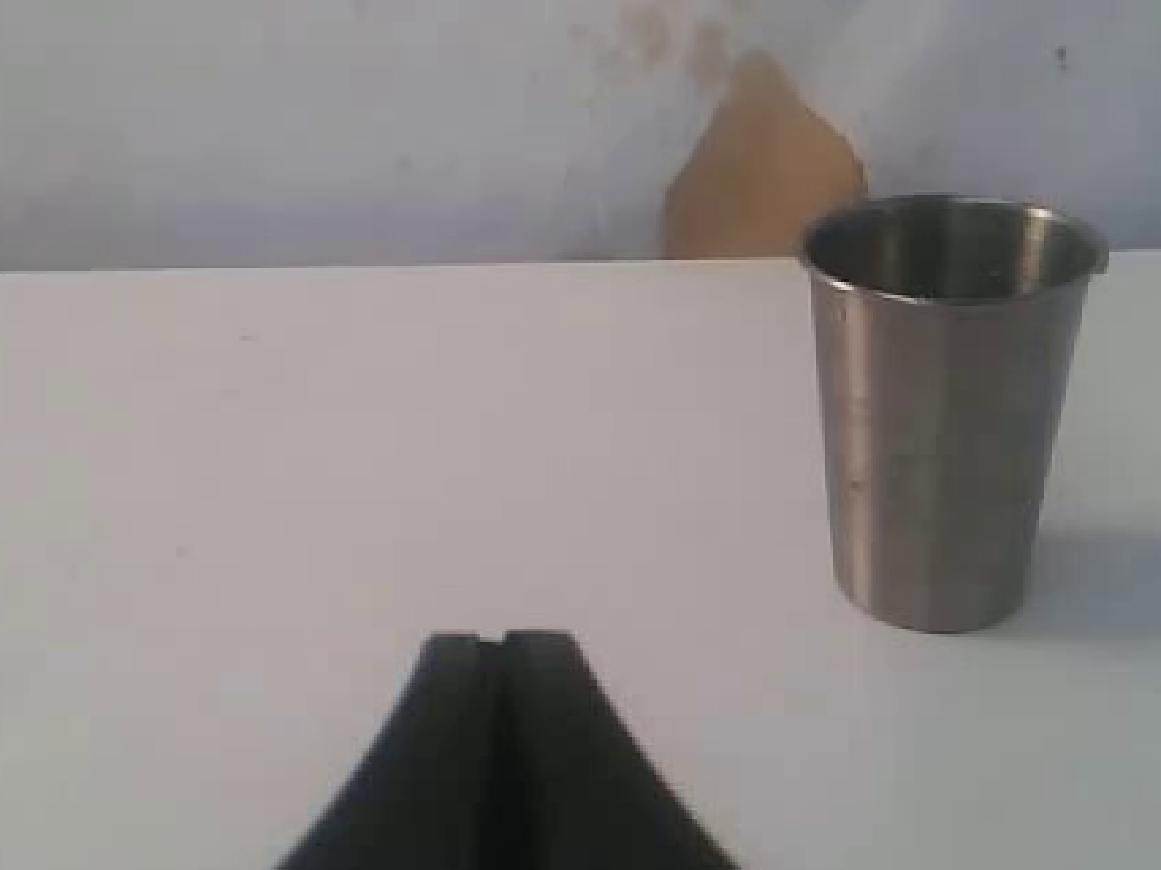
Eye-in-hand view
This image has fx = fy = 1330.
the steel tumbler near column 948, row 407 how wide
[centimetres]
7.2 centimetres

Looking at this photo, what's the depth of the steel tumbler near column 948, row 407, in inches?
15.3 inches

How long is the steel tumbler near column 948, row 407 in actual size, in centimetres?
13.8 centimetres

